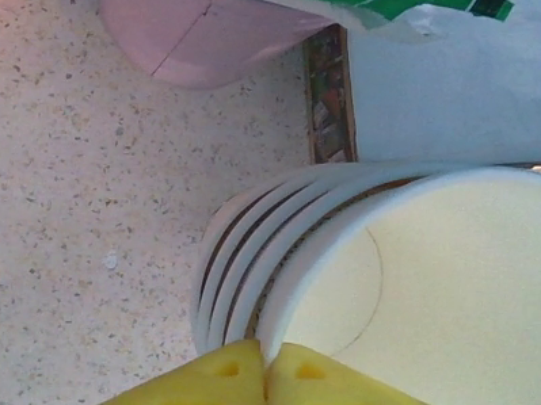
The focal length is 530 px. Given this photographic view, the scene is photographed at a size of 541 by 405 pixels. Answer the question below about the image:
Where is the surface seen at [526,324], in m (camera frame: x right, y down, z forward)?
(0.065, 0.031, 0.135)

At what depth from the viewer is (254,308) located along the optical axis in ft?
0.340

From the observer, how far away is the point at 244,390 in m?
0.073

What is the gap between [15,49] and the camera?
266 millimetres

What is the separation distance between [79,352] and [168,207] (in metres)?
0.091

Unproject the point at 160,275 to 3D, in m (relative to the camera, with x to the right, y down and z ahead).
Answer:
(-0.062, 0.041, 0.298)

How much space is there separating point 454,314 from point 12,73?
9.39 inches

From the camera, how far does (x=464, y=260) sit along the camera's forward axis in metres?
0.148

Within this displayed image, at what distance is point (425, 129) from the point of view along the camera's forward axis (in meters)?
0.318

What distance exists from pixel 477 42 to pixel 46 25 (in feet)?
0.836

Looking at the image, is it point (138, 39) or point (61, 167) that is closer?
point (138, 39)

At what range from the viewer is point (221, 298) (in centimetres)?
13.2

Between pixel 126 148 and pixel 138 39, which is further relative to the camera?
pixel 126 148

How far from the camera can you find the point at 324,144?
304 mm

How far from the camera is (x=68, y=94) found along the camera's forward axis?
0.906 feet

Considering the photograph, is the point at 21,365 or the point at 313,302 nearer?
the point at 313,302

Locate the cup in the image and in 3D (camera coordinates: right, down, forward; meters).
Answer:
(503, 316), at (0.061, 0.030, 0.141)

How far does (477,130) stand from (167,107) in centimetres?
19.3
